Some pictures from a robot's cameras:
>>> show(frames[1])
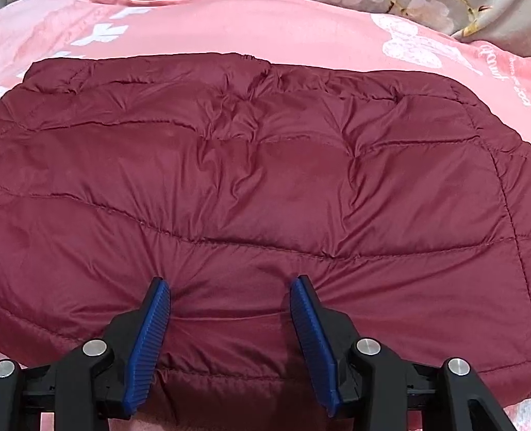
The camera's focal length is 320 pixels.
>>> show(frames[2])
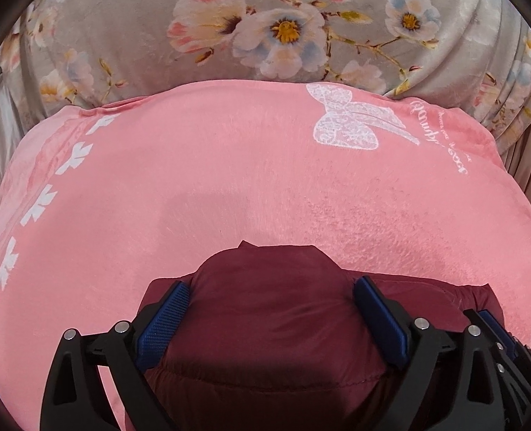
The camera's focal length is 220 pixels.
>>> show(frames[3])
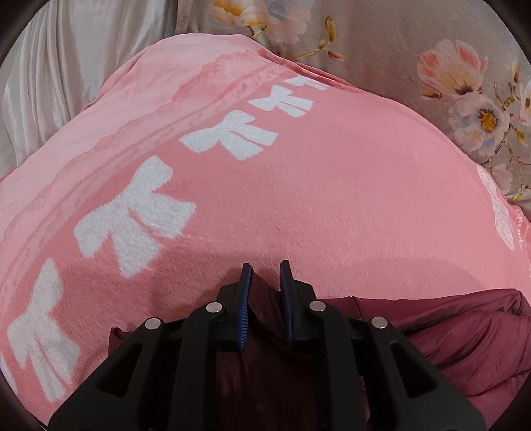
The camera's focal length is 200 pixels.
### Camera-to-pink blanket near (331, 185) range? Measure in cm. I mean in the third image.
Its depth is about 20.6 centimeters.

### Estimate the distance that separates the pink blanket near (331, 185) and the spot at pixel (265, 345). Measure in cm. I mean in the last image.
Just about 16.6 centimeters.

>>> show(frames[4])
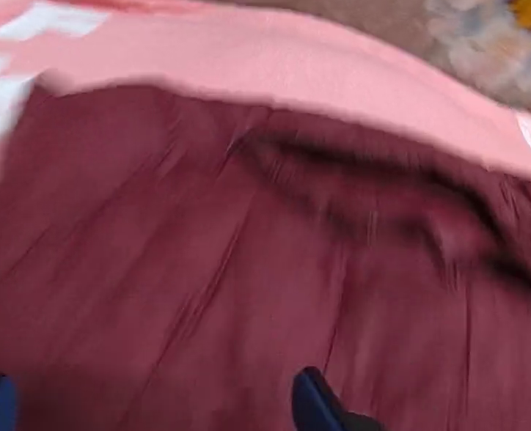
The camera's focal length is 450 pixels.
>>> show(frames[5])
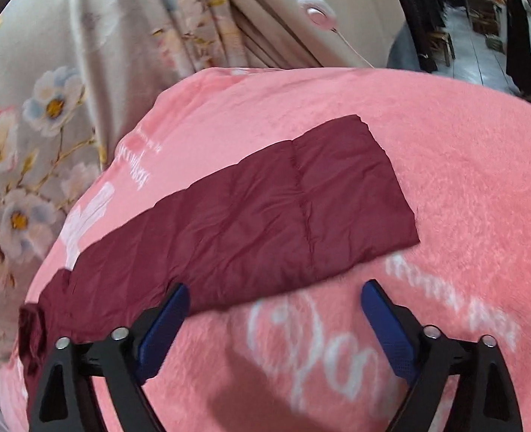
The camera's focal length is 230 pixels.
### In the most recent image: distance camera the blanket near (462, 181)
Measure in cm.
The blanket near (462, 181) sits about 11.5 centimeters away.

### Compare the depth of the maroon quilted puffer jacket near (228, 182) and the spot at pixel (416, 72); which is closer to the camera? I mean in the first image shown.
The maroon quilted puffer jacket near (228, 182), it seems.

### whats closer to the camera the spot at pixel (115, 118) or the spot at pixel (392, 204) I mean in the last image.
Should be the spot at pixel (392, 204).

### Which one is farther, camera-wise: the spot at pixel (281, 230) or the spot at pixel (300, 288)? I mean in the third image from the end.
The more distant is the spot at pixel (281, 230).

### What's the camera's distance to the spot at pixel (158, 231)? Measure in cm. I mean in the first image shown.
Close to 12.8 centimeters.

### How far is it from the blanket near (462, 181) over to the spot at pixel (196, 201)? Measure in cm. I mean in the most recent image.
It comes to 22.4 centimeters.

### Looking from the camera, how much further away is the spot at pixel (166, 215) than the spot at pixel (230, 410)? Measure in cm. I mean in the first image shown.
3.6 centimeters behind.

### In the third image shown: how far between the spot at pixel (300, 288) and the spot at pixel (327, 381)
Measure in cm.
Looks like 5.2 centimeters.

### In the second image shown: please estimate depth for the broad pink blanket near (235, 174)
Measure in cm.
Close to 25.8 centimeters.

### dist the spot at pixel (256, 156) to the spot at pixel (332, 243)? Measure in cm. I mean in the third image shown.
Around 12.0 centimeters, point to point.

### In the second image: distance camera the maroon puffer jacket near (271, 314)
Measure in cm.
I'd estimate 9.8 centimeters.

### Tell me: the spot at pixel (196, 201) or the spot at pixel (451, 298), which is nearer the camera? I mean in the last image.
The spot at pixel (451, 298) is closer to the camera.

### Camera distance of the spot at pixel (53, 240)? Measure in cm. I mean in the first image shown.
11.5 centimeters.

